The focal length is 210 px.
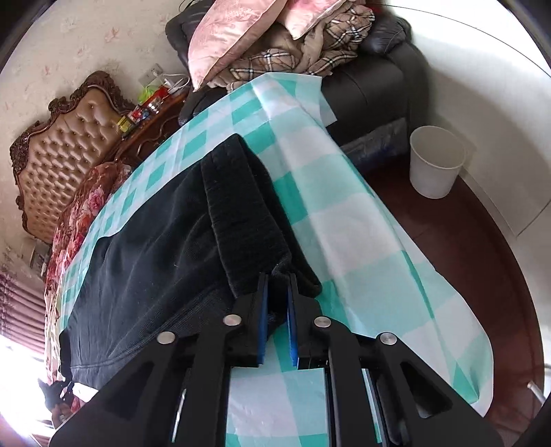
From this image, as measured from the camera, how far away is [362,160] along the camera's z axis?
0.726 m

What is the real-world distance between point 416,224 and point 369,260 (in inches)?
28.82

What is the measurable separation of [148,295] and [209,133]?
28.5 cm

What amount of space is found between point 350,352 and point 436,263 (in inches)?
30.70

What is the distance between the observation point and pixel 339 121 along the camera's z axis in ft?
1.824

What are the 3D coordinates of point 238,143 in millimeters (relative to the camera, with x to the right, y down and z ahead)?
(-37, -82, 191)

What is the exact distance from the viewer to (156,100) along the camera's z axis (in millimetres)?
880

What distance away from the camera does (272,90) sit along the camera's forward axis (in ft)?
1.027

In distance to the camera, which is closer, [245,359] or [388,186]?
[245,359]

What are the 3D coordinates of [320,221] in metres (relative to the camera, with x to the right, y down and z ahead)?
(0.034, -0.006, 0.167)

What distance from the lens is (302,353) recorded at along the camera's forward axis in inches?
2.54

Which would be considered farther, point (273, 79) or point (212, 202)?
point (273, 79)

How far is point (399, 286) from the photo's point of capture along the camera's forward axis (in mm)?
120

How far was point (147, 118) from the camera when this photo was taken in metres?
0.914

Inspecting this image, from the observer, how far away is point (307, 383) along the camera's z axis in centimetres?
11.6

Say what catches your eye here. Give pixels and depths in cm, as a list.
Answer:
- ribbed waistband (241, 213): 15.6 cm

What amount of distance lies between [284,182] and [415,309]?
15.7cm
